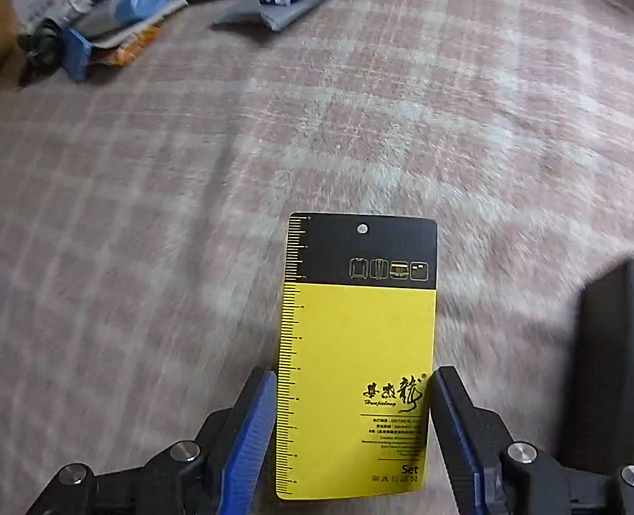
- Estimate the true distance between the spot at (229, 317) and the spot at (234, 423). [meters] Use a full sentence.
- Between the spot at (229, 317) and the spot at (234, 423), the distance is 0.111 m.
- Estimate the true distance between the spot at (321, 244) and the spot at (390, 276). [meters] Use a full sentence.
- Between the spot at (321, 244) and the spot at (390, 276), the distance is 0.023 m.
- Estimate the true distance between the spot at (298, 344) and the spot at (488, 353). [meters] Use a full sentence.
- Between the spot at (298, 344) and the spot at (488, 353), the distance is 0.096 m.
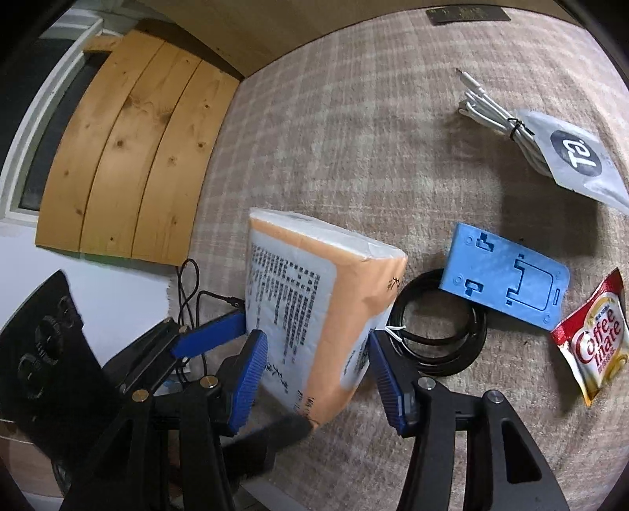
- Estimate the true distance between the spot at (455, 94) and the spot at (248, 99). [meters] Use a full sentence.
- Between the spot at (455, 94) and the spot at (248, 99), the distance is 0.299 m.
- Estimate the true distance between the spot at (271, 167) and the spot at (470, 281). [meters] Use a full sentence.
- Between the spot at (271, 167) and the spot at (470, 281), the distance is 0.209 m.
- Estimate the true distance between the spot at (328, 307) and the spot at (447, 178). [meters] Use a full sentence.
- Between the spot at (328, 307) and the spot at (447, 178), the distance is 0.110 m.
